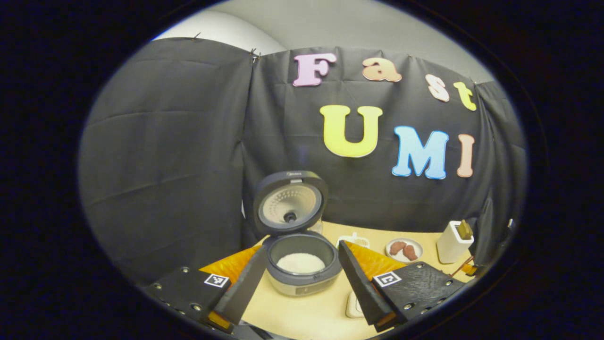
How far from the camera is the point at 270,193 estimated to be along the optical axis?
0.420 metres

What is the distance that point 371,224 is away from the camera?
2.838 feet

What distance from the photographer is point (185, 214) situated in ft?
2.104

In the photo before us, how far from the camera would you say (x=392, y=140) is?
2.409ft

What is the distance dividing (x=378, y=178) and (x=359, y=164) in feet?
0.485

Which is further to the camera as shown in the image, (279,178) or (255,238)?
(255,238)

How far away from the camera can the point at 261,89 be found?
878 mm

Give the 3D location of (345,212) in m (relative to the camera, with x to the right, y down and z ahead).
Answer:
(0.272, 0.277, 0.902)

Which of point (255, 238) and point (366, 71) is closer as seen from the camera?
point (366, 71)

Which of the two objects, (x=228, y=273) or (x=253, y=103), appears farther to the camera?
(x=253, y=103)

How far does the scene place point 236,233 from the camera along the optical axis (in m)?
0.955

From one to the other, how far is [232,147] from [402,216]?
1.237 m

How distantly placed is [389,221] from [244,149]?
44.66 inches

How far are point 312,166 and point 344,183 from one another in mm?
223

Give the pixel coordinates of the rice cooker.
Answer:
[302, 276]

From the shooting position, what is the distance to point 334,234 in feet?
2.455

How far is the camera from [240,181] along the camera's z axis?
0.998 metres

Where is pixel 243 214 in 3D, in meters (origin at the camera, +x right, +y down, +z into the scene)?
(-0.474, 0.368, 1.093)
